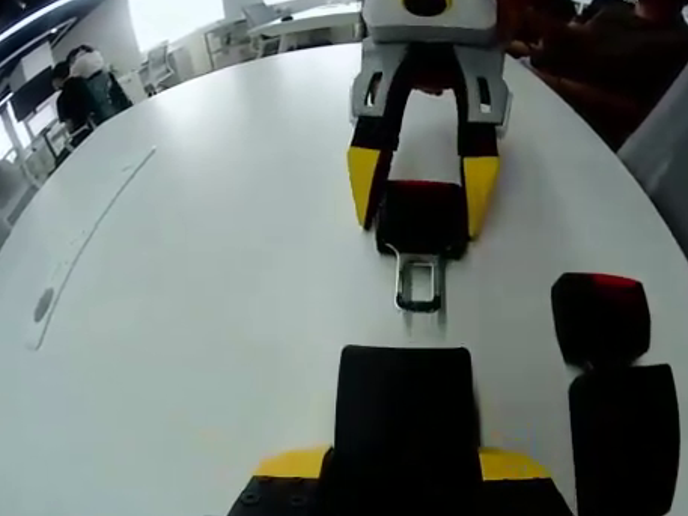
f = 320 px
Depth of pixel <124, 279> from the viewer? 20.7 centimetres
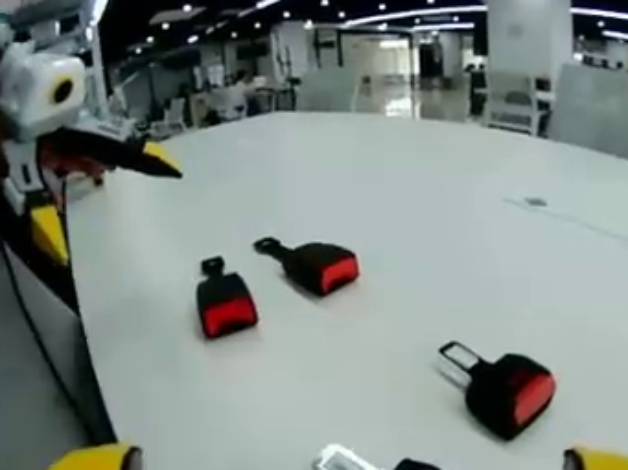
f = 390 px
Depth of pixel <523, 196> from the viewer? 57.0 centimetres
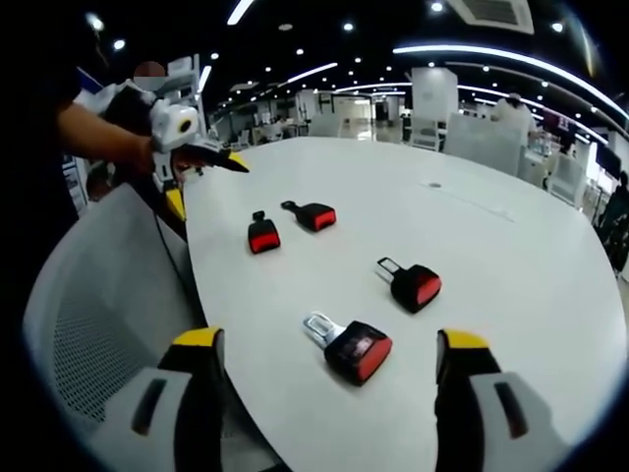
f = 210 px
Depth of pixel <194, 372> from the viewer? 6.2 centimetres
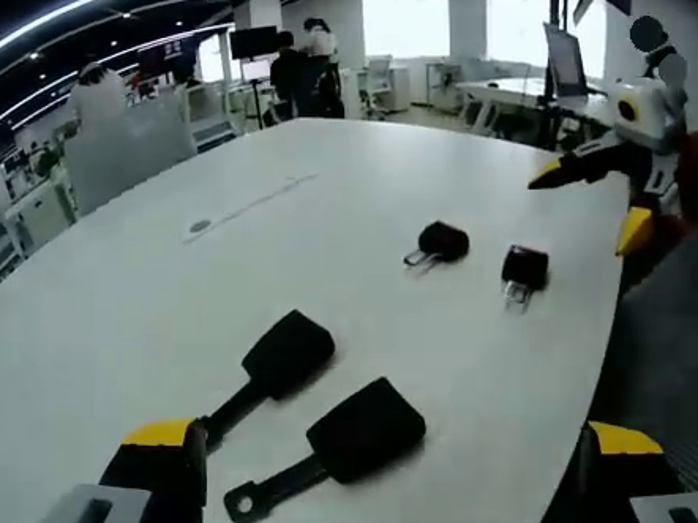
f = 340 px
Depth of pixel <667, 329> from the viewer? 18.9 centimetres
